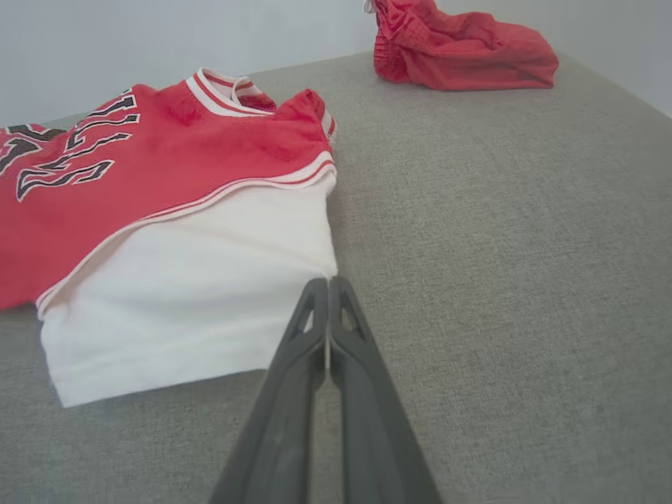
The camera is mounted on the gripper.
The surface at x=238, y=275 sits 0.140 m from the camera.
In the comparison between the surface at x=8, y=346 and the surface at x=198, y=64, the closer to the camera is the surface at x=8, y=346.
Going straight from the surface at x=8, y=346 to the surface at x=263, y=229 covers 0.164 m.
